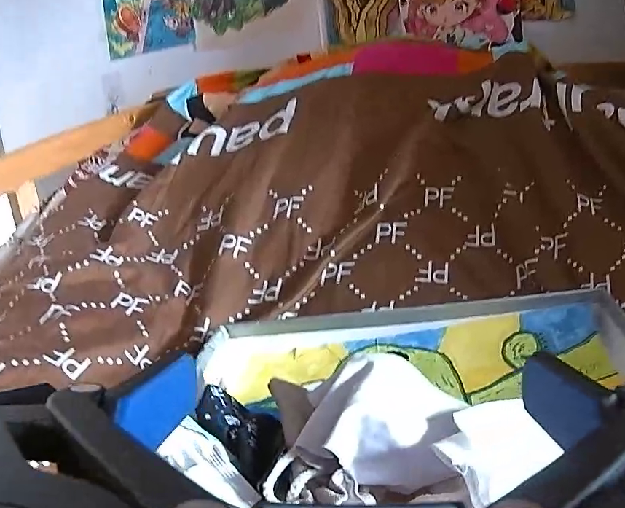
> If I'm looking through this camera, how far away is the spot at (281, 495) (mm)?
263 millimeters.
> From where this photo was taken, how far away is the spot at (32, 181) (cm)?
75.9 centimeters.
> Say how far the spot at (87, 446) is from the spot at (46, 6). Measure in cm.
150.7 centimeters.
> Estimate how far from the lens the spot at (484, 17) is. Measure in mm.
985 millimeters.
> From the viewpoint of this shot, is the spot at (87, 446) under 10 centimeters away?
Yes.
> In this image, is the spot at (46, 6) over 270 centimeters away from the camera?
No.
